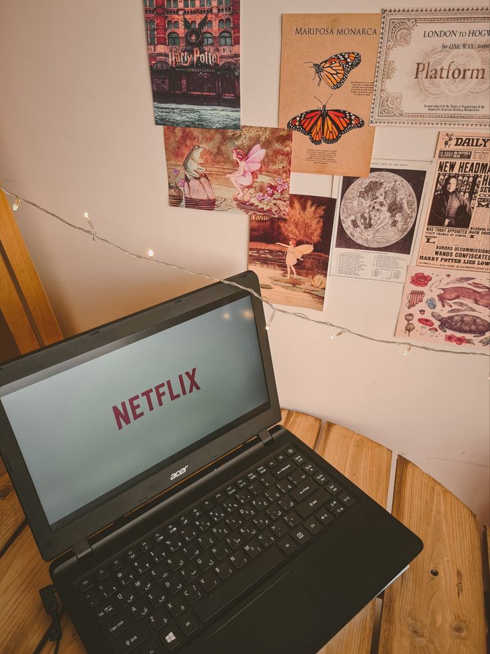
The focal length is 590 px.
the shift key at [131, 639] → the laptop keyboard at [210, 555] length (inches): 3.6
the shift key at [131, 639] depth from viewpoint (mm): 472
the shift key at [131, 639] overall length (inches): 1.3
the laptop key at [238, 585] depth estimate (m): 0.507
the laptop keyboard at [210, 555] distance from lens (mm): 524
